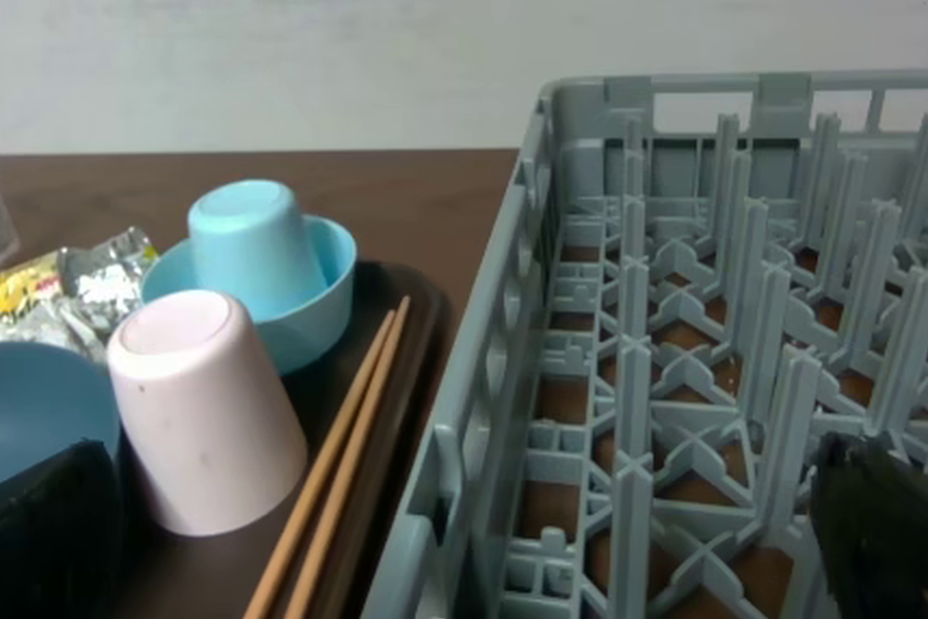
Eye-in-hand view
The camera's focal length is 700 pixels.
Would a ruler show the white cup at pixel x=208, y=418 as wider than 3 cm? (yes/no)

yes

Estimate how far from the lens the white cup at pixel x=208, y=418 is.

around 26.9 cm

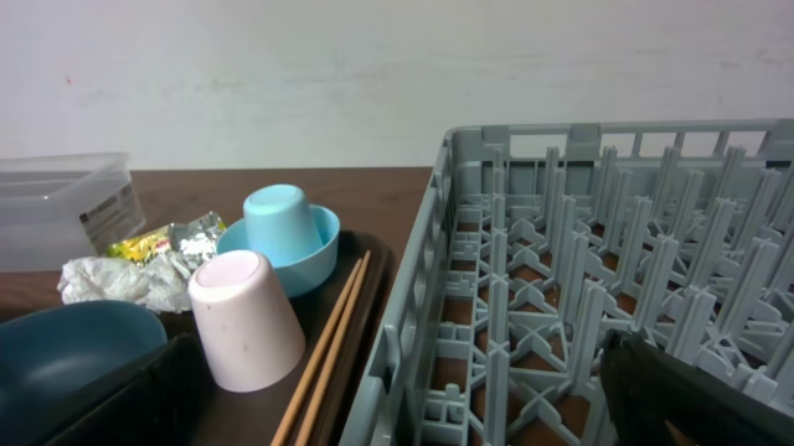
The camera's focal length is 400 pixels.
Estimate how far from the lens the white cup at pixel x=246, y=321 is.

around 26.4 cm

